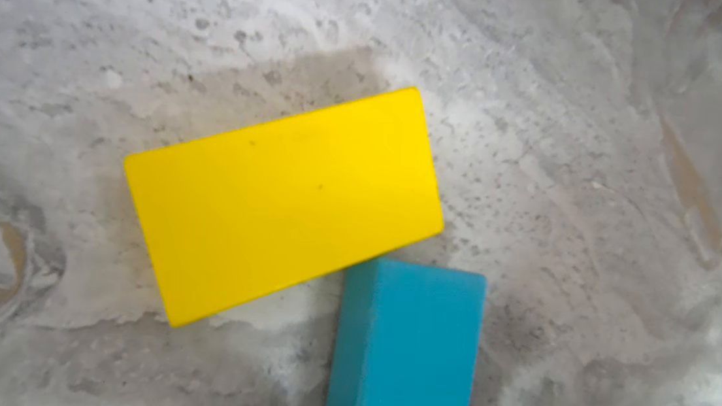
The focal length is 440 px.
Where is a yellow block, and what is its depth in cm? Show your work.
Position in the image: (286, 199)
Endpoints: (146, 242), (434, 173)
Apparent span = sqrt((434 - 146)^2 + (242 - 173)^2) = 296 px
Physical span: about 5.7 cm
Distance = focal length * physical span / apparent span = 440 * 5.7 / 296 = 8.5 cm
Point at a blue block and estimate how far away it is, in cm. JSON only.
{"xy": [412, 311], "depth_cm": 9.0}
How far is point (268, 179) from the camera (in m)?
0.081
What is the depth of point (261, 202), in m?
0.081
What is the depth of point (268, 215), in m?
0.082
